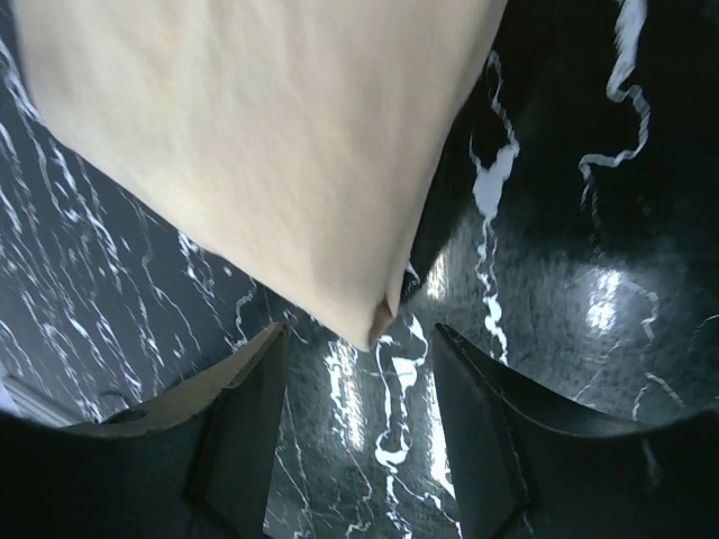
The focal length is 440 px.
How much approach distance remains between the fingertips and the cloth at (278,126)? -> 6.7 centimeters along the approach axis.
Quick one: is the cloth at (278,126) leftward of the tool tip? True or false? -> true
